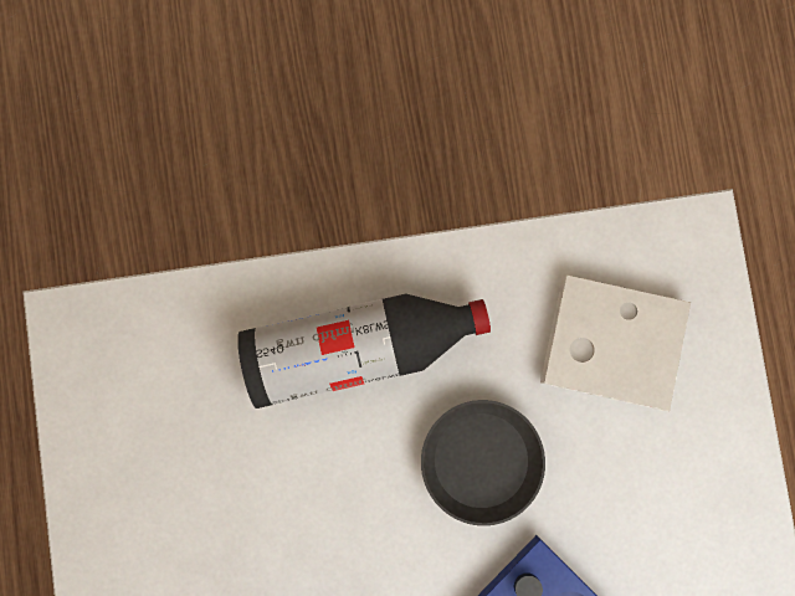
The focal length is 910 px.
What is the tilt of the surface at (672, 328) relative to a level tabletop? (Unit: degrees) 0°
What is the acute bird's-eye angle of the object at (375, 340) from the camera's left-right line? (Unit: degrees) 13°
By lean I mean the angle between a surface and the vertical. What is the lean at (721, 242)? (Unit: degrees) 90°
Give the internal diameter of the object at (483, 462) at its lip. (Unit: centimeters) 10.4 centimetres
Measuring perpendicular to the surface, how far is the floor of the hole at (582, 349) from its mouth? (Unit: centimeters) 0.7 centimetres
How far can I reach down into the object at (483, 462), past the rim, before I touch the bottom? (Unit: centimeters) 2.1 centimetres
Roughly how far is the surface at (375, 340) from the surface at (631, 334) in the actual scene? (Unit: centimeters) 22.9 centimetres
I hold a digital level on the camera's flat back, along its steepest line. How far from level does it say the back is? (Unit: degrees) 6°
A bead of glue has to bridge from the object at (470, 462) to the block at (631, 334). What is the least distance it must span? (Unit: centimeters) 3.3 centimetres
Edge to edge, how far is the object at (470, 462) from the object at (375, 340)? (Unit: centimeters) 4.1 centimetres
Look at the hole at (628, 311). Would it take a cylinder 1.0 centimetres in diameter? yes
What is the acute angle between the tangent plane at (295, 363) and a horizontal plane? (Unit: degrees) 9°
